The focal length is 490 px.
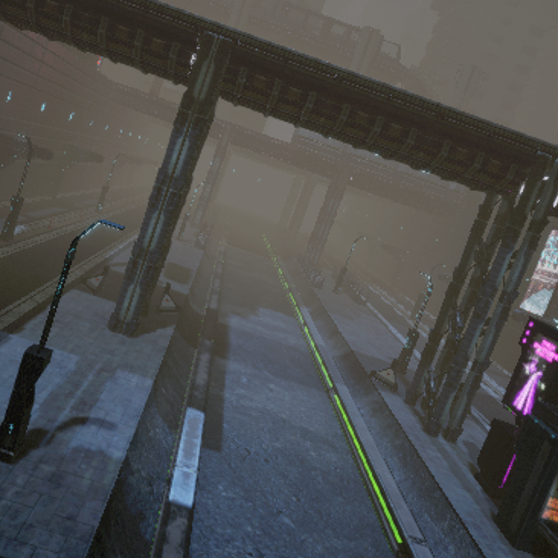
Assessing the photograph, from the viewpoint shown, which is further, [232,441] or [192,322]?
[192,322]

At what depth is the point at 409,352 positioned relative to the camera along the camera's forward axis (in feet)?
91.4

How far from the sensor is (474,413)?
86.4 ft

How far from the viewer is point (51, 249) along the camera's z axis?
26.4 meters

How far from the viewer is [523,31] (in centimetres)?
7559

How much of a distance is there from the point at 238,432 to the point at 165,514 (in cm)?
630

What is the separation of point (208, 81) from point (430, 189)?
41108 millimetres

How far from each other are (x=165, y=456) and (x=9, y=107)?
2575cm

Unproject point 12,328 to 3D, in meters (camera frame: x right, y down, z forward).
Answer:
(-9.11, 1.63, 16.29)

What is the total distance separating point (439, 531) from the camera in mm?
16114

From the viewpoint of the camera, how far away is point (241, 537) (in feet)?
43.1

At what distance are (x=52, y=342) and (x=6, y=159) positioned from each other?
18.1 meters

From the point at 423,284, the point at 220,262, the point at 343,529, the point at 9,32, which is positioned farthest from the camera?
the point at 423,284

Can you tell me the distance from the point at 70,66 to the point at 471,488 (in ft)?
124

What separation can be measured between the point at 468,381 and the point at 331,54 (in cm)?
5353

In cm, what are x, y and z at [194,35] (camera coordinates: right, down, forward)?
(-304, -872, 1634)

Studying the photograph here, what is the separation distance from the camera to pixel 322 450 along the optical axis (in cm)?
1904

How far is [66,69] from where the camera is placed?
114 ft

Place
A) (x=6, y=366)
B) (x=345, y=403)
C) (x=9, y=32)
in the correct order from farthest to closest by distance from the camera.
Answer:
(x=9, y=32) > (x=345, y=403) > (x=6, y=366)

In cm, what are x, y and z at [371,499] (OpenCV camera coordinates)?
(290, 701, 1712)

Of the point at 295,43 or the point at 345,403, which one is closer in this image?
the point at 345,403

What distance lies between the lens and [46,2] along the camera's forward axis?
15819mm

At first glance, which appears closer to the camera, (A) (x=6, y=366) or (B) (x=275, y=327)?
(A) (x=6, y=366)
